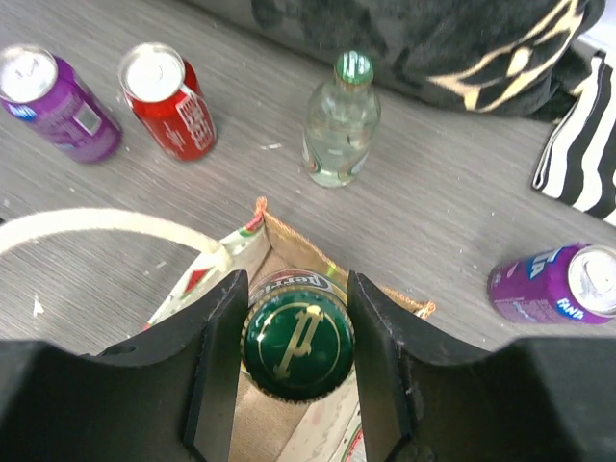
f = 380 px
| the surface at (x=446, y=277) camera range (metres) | 0.395 |
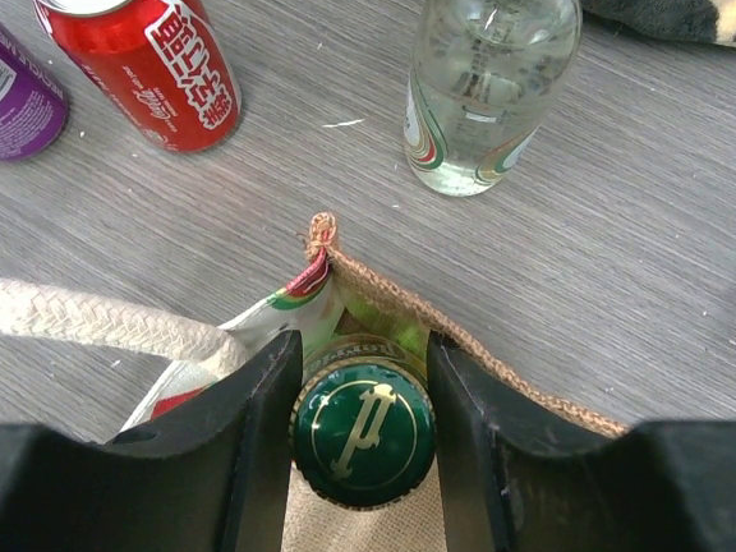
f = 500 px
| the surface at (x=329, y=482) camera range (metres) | 0.115 |
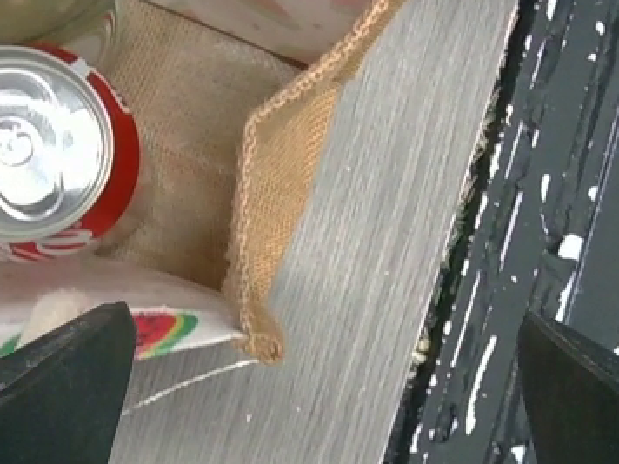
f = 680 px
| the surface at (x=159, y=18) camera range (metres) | 0.306 |
